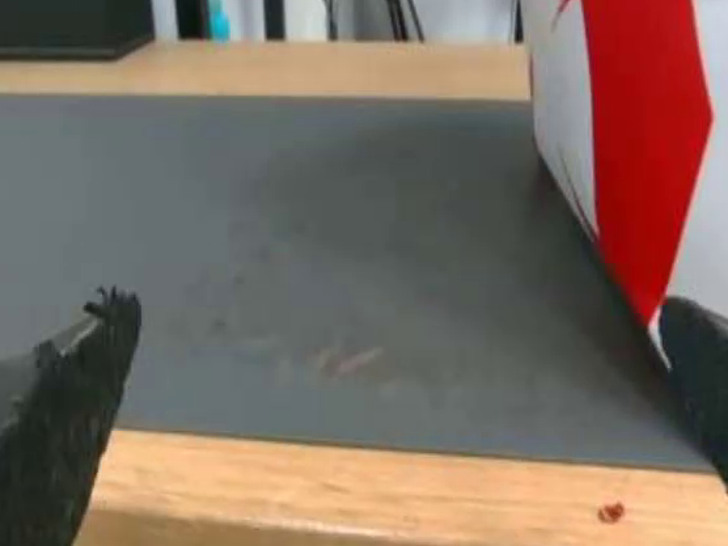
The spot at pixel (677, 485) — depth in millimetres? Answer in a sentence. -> The camera depth at the spot at pixel (677, 485) is 225 mm.
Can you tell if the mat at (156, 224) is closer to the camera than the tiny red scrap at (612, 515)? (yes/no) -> No.
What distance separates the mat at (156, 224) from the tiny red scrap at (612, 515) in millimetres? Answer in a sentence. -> A straight line from the mat at (156, 224) to the tiny red scrap at (612, 515) would be 281 mm long.
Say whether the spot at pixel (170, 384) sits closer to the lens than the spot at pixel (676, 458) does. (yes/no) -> No.
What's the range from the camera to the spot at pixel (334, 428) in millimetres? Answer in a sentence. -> The spot at pixel (334, 428) has a depth from the camera of 250 mm.
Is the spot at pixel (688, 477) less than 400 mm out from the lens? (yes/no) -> Yes.
